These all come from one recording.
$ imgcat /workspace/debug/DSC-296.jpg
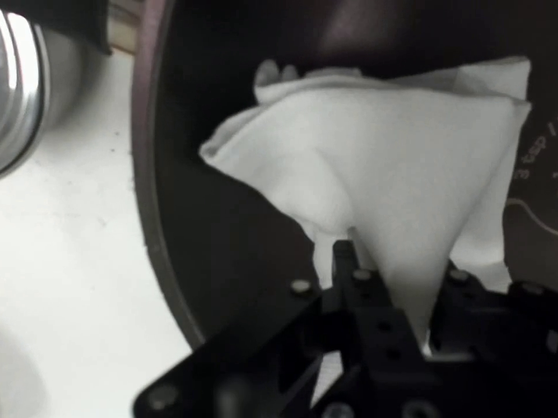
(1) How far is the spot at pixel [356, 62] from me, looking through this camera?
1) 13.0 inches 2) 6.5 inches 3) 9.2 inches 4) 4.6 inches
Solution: 2)
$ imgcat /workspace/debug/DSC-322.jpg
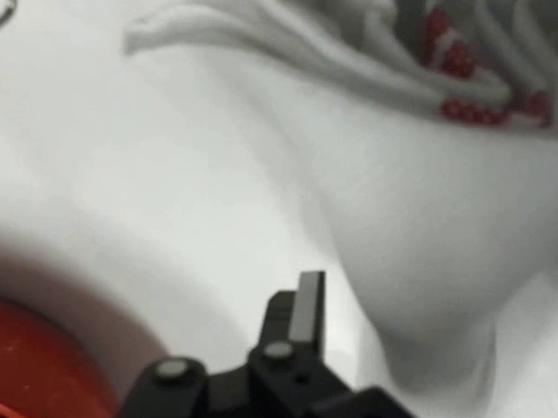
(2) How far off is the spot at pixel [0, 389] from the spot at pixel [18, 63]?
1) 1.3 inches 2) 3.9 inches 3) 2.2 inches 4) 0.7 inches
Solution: 2)
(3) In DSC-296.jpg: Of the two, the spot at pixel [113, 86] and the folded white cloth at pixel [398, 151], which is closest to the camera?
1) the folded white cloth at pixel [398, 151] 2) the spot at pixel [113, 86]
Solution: 1)
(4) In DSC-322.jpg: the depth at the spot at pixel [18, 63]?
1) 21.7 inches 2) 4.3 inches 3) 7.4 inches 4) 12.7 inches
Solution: 3)
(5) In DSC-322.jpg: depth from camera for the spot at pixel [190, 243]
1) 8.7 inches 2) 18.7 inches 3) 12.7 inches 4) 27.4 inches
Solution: 1)
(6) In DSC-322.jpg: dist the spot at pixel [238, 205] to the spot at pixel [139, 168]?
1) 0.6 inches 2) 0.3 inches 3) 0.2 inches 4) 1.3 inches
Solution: 4)
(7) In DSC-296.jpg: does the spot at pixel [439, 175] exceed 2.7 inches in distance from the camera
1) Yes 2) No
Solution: 1)
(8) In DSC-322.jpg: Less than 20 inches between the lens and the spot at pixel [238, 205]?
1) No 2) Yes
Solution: 2)
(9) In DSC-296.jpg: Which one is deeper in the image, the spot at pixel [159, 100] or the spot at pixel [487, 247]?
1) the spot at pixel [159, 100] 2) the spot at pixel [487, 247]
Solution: 2)
